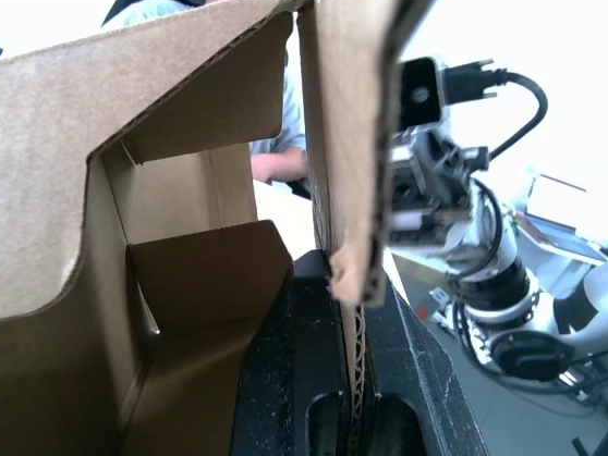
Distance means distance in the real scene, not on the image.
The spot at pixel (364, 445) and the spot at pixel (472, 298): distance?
33.5 cm
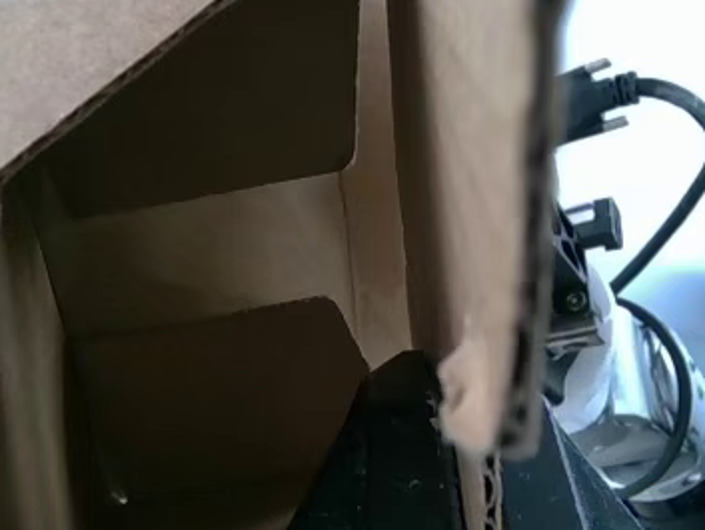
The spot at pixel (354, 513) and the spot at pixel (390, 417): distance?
1.1 cm
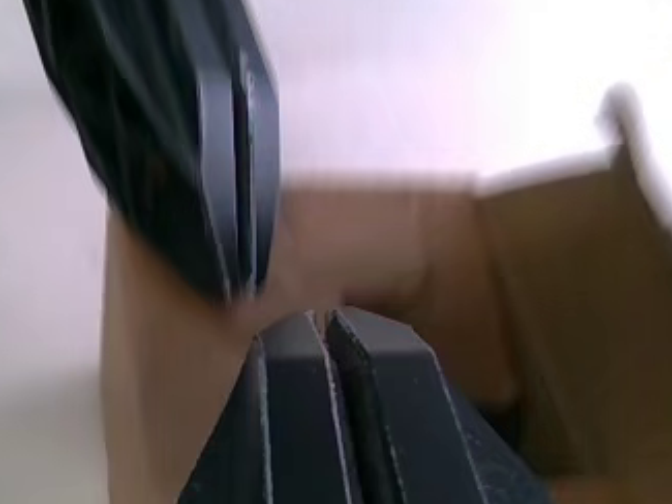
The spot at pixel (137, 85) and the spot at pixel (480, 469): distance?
7.4 cm
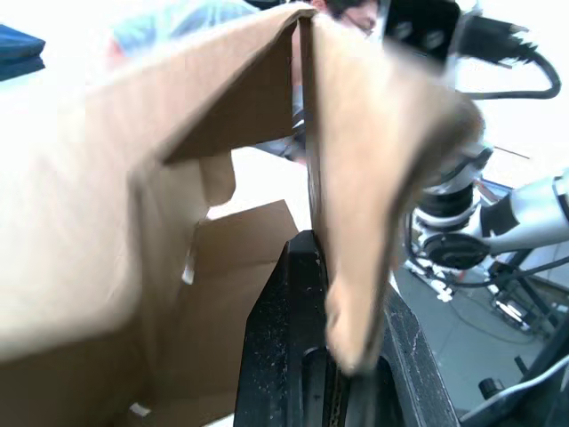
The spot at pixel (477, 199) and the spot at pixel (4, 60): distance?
68.3 cm
